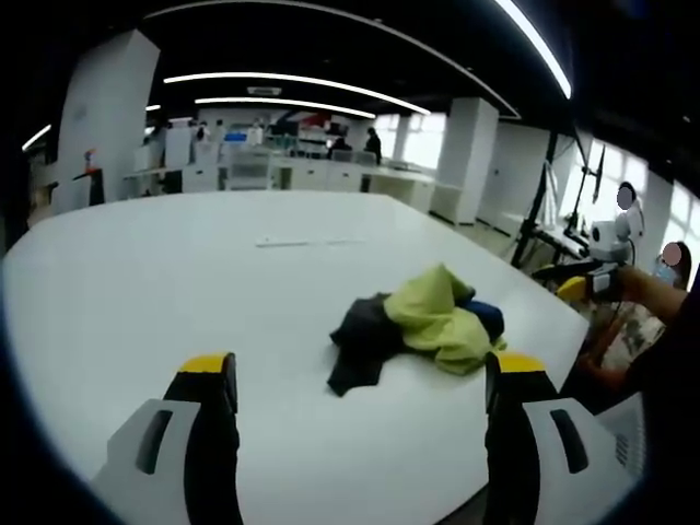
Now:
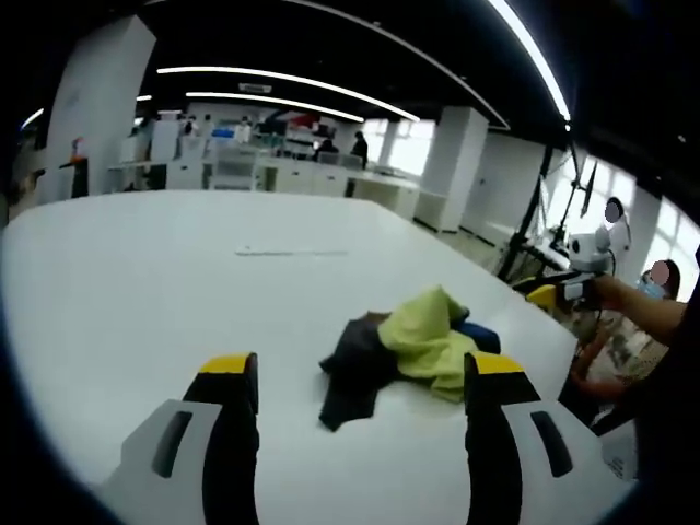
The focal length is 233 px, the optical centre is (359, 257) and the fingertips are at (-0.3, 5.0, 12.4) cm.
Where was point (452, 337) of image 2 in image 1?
[456, 313]
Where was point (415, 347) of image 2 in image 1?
[418, 319]
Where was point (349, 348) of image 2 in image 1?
[357, 321]
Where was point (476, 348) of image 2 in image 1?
[480, 325]
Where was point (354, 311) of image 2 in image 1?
[365, 292]
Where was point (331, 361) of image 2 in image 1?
[341, 333]
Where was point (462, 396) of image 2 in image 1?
[466, 370]
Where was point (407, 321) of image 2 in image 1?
[411, 296]
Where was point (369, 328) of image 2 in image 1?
[376, 304]
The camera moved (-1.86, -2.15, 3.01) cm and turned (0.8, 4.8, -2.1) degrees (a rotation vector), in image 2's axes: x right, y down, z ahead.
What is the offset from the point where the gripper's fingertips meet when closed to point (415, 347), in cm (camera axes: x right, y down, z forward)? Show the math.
Same point in image 1: (418, 319)
Lens distortion: too large to triangulate
Depth by eye ≈ 25.7 cm
Right of the camera ≈ 6.6 cm
Down from the camera ≈ 10.8 cm
Offset = (right, down, depth) − fingertips = (6.6, 10.8, 25.7) − (-0.3, 5.0, 12.4) = (6.9, 5.8, 13.3) cm
Would the fingertips close on that exact spot? no
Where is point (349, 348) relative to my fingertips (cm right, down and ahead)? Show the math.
Same point in image 1: (357, 321)
Lens distortion: too large to triangulate
Depth by eye ≈ 23.8 cm
Right of the camera ≈ -1.1 cm
Down from the camera ≈ 10.0 cm
Offset = (right, down, depth) − fingertips = (-1.1, 10.0, 23.8) − (-0.3, 5.0, 12.4) = (-0.8, 5.0, 11.4) cm
Would the fingertips close on that exact spot? no
